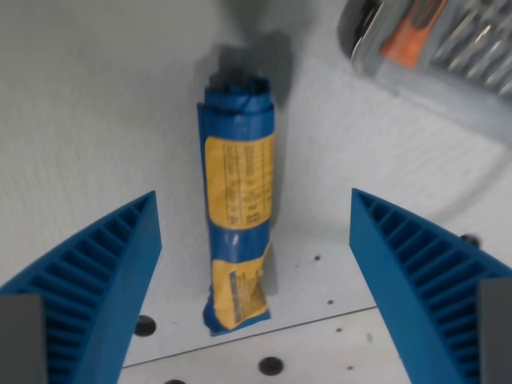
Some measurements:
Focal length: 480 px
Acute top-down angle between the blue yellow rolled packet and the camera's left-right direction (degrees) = 90°
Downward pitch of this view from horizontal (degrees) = 63°
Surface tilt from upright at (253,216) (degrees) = 68°
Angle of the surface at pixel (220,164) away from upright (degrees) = 54°
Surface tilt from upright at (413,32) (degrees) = 88°
